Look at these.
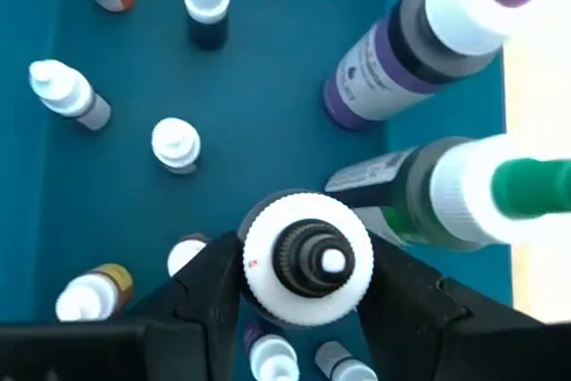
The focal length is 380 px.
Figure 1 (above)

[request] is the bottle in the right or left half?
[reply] left
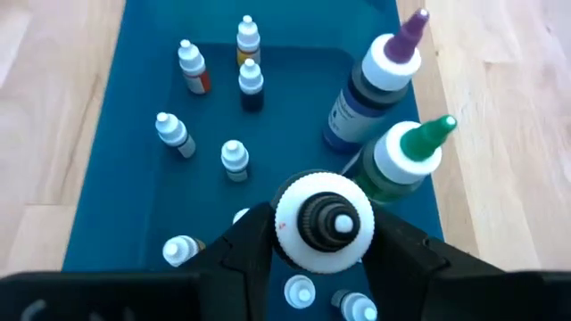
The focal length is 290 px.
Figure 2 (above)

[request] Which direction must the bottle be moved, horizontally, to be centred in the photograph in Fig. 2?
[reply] left
